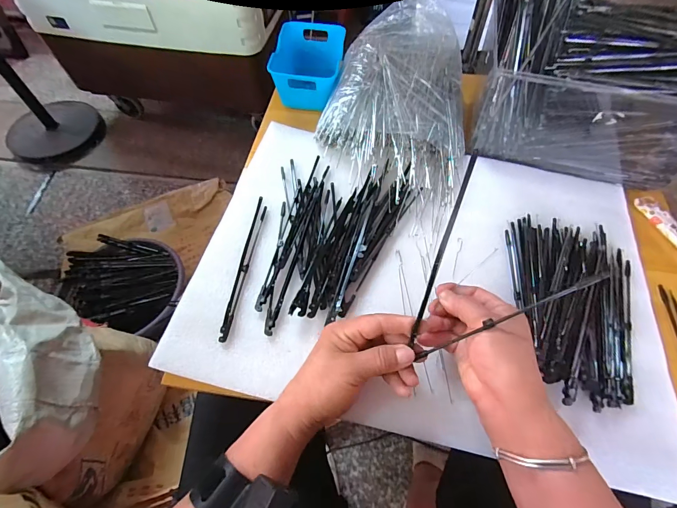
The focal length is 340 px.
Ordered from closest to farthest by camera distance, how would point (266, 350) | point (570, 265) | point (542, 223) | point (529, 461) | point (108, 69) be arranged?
point (529, 461), point (266, 350), point (570, 265), point (542, 223), point (108, 69)

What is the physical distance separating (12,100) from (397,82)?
63.38 inches

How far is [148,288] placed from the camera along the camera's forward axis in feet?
2.75

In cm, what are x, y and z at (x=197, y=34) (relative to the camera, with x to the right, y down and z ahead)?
(-38.0, -59.2, 93.2)

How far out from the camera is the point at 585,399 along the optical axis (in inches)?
13.01

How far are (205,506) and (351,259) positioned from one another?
0.836ft

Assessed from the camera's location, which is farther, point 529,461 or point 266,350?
point 266,350

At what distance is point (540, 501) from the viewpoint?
0.806 ft

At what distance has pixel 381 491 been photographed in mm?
713

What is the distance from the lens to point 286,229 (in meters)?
0.43

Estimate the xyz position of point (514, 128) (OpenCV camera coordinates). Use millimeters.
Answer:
(237, -169, 465)

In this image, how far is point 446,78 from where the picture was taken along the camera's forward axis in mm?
530

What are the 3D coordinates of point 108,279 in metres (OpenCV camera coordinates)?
(-0.543, 0.059, 0.815)

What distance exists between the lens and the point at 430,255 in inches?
16.34

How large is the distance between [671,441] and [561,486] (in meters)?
0.17

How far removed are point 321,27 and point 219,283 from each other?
474 millimetres

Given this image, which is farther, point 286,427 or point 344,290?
point 344,290

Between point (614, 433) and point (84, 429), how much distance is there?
0.59 meters

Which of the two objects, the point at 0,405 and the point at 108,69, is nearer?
the point at 0,405

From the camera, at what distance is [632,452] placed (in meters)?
0.32

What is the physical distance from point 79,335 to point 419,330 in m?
0.46

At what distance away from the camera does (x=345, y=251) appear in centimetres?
40.1

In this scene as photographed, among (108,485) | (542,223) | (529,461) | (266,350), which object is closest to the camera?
(529,461)
